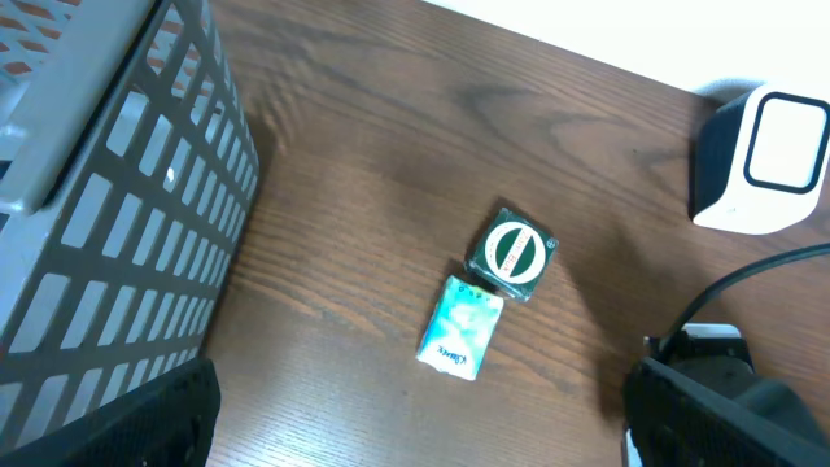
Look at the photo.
claw tip to the basket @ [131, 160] distance = 14.6 cm
measured fingertip distance to the white barcode scanner = 42.4 cm
